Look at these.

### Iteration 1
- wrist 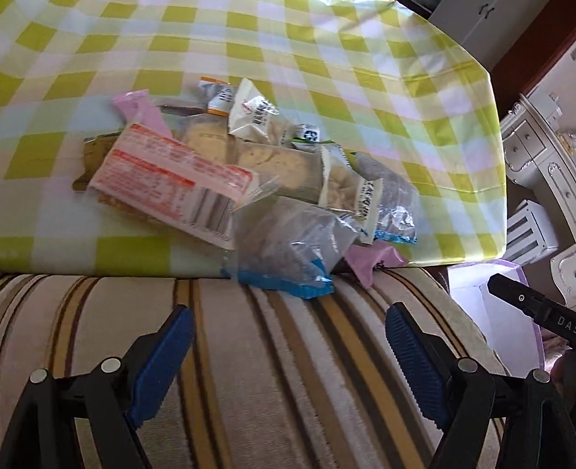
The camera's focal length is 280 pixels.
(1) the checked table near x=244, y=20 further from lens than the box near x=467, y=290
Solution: No.
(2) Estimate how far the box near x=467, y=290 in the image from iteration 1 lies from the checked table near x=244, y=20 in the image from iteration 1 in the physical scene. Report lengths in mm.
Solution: 678

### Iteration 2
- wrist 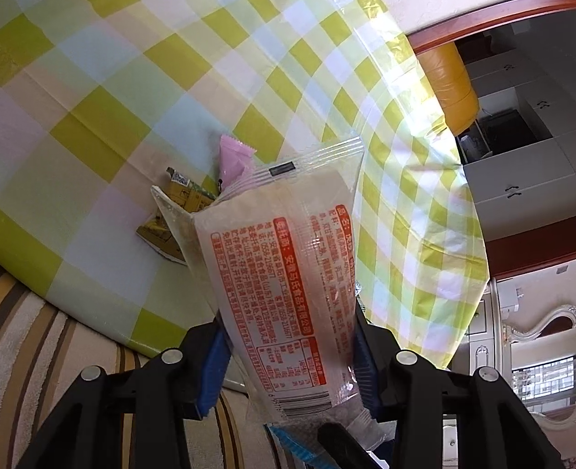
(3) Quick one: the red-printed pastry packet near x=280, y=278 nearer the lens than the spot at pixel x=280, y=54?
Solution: Yes.
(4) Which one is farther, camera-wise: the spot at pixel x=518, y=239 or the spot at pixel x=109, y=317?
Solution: spot at pixel x=518, y=239
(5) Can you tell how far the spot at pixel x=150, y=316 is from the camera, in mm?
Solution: 155
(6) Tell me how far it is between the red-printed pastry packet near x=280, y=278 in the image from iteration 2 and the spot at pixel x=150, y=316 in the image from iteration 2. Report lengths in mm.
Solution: 112
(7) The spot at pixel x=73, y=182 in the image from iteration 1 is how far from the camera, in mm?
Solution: 172

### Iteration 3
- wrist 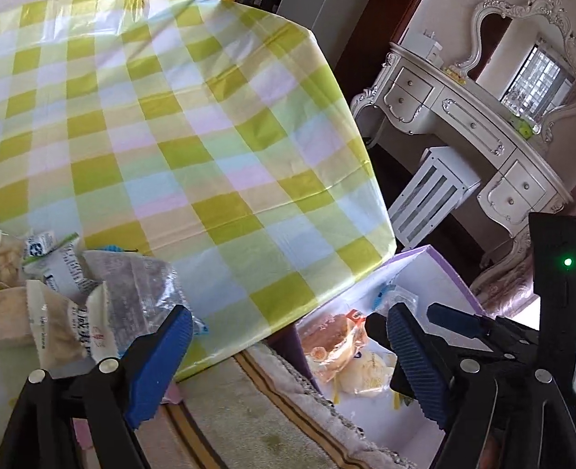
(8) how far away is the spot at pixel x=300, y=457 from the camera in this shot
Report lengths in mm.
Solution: 124
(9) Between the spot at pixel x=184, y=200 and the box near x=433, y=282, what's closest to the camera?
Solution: spot at pixel x=184, y=200
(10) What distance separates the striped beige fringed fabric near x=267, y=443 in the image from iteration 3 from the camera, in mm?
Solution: 130

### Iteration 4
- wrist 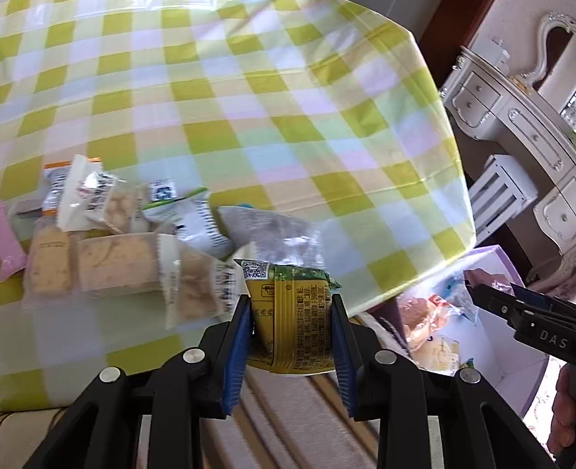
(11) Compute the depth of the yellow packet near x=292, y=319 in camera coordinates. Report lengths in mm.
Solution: 104
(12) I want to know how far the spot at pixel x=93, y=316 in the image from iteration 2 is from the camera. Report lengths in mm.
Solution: 128
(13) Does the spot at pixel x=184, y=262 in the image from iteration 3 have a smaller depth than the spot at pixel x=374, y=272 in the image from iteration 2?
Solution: Yes.
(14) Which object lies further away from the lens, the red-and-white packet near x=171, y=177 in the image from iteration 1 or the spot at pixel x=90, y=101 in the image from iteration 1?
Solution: spot at pixel x=90, y=101 in the image from iteration 1
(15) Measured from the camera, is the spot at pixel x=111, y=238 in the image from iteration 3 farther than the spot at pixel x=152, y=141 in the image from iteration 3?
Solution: No.
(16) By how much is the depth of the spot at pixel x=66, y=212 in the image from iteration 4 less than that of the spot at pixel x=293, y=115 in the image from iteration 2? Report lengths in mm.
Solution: 174
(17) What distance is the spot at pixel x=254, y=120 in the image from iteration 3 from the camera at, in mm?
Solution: 376
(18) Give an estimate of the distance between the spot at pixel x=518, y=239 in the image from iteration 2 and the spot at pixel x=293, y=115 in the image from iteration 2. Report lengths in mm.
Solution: 1819
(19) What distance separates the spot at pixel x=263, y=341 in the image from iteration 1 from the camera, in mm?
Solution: 136
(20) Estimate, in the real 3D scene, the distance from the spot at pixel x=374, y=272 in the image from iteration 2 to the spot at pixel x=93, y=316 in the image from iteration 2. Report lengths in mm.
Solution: 363
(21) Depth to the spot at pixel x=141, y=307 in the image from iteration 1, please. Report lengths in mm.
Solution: 134
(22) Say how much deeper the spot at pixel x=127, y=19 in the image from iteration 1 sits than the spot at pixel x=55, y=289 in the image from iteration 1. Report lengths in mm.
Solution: 177
